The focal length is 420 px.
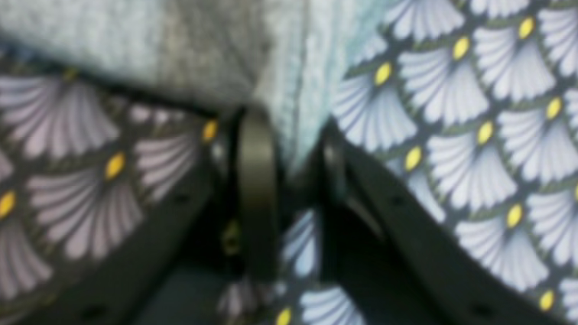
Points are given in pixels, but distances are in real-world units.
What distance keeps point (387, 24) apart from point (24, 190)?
112 mm

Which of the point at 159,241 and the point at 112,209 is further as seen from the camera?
the point at 112,209

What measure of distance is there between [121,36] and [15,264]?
0.067m

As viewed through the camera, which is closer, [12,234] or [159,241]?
[159,241]

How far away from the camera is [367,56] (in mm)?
122

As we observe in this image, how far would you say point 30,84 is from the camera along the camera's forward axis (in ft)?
0.378

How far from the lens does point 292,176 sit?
0.099 metres

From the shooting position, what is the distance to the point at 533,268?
12.6cm

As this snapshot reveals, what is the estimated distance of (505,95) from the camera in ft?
0.418

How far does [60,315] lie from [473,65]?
0.122m

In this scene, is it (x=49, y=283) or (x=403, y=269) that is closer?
(x=403, y=269)

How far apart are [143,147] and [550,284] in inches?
5.02

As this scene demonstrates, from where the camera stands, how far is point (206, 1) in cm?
11.0

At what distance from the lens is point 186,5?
0.362ft

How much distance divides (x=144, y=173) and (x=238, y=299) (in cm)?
4.4

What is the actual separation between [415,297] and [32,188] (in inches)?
4.06

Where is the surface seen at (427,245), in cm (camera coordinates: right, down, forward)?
(2.3, 1.4, 6.9)

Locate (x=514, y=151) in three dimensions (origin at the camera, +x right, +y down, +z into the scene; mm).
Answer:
(69, -3, 127)

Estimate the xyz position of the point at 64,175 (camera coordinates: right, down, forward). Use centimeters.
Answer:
(-6.2, 0.4, 11.6)

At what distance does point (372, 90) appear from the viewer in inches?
4.78

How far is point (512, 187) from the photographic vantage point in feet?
0.414
